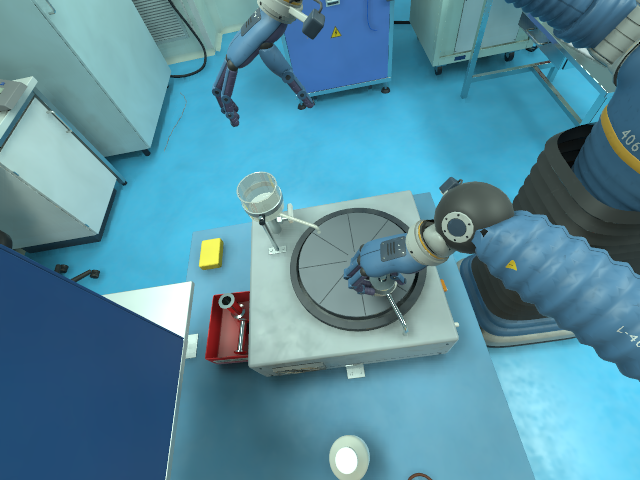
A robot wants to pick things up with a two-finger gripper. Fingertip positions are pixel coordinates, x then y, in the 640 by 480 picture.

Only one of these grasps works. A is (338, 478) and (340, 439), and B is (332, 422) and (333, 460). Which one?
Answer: A

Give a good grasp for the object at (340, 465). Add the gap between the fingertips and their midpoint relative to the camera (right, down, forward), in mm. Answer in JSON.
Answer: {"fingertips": [[338, 442], [358, 477]], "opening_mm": 57, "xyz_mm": [46, 362, 526]}

